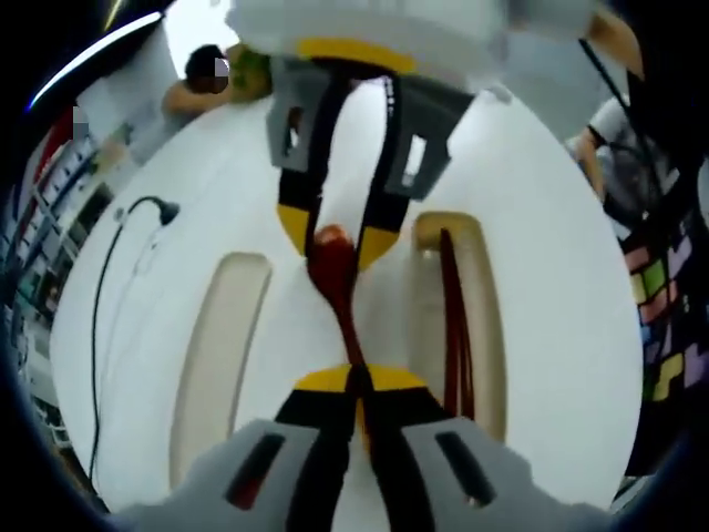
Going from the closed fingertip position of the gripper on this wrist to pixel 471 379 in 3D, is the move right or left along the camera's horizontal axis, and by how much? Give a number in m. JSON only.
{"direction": "right", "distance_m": 0.066}

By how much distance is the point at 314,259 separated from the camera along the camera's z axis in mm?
163

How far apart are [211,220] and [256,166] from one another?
10.0 cm

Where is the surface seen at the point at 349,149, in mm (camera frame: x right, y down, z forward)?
(-15, -144, 268)

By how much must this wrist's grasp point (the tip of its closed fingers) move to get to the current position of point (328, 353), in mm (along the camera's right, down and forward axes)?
(-18, 5, 12)

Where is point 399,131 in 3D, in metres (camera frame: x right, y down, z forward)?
(0.016, -0.058, 0.089)

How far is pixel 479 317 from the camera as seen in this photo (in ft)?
0.449

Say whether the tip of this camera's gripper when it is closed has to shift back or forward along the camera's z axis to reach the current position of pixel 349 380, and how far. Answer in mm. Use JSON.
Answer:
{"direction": "back", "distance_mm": 32}

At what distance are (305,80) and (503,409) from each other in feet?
0.621

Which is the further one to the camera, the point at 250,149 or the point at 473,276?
the point at 250,149

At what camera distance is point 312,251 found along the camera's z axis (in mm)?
164

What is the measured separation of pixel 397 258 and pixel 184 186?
1.179 feet

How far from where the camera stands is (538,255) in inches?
6.28

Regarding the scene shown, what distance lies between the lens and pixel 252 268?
0.177 meters

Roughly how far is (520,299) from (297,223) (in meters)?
0.163

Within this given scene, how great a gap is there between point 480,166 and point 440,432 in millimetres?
269

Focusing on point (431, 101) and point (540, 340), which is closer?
point (431, 101)

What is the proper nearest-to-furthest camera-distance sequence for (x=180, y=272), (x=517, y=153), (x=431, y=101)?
(x=431, y=101), (x=180, y=272), (x=517, y=153)

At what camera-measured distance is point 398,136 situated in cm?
9.1

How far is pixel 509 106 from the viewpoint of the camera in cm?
39.1

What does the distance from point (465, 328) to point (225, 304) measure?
0.576 feet

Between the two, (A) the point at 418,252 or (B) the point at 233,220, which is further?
(B) the point at 233,220

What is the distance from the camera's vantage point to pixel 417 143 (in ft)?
0.870

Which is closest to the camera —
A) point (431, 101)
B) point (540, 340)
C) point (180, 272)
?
point (431, 101)

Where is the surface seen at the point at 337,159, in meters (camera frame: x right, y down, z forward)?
(-0.029, -0.125, 0.256)

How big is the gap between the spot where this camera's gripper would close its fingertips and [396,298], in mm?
47

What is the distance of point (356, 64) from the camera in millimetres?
66
